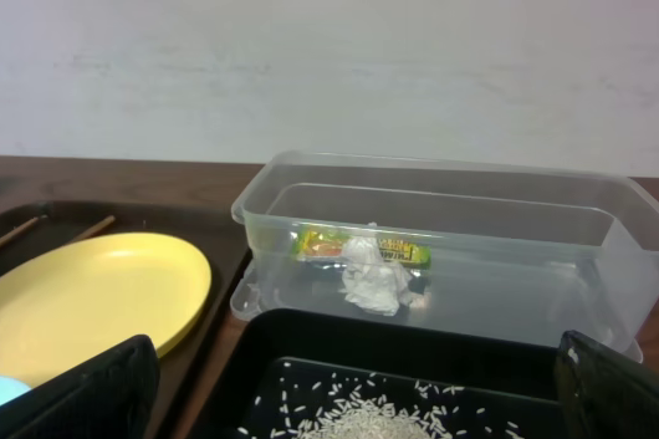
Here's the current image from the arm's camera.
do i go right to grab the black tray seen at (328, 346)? No.
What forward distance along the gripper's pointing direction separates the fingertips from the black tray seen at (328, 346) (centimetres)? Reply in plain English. Along the gripper's pointing direction, the black tray seen at (328, 346) lies ahead of the fingertips by 15.2 centimetres.
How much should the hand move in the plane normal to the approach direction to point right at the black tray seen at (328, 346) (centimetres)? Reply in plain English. The in-plane displacement from the gripper axis to the black tray seen at (328, 346) amounts to 1.5 centimetres to the left and 12.8 centimetres down.
